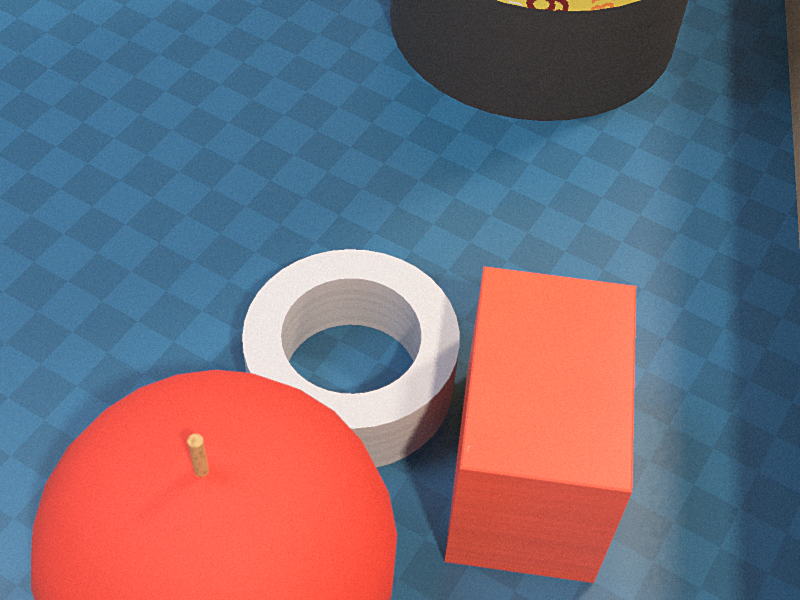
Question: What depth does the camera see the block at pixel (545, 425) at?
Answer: Approximately 229 mm.

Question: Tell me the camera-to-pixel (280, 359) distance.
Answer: Around 265 mm.

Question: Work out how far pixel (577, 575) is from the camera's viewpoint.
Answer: Around 254 mm.

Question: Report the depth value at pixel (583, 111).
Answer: It's about 338 mm away.

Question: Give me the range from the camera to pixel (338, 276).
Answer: I'd estimate 279 mm.

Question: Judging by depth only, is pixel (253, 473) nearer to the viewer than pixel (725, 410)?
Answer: yes

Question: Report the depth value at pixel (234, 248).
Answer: Roughly 307 mm from the viewpoint.

